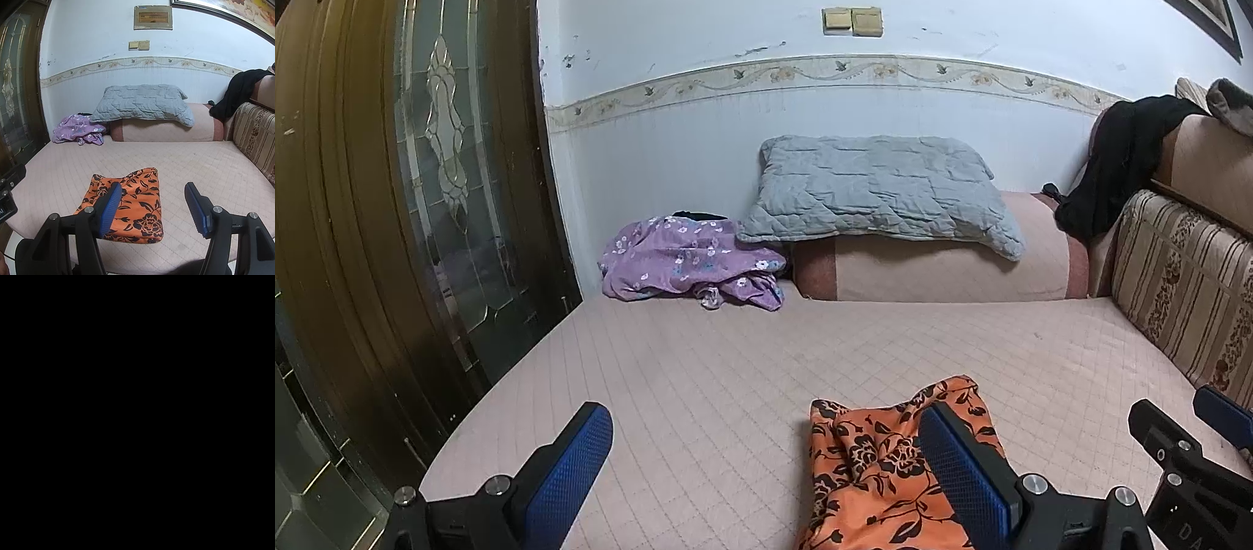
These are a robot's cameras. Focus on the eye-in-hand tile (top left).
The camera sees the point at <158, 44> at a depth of 87.9 cm.
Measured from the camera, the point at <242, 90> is 63.8 cm away.
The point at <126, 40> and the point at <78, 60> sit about 48.3 cm from each other.
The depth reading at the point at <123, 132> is 87.6 cm.
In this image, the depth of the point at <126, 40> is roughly 89.1 cm.
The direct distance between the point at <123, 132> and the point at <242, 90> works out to 89.9 cm.
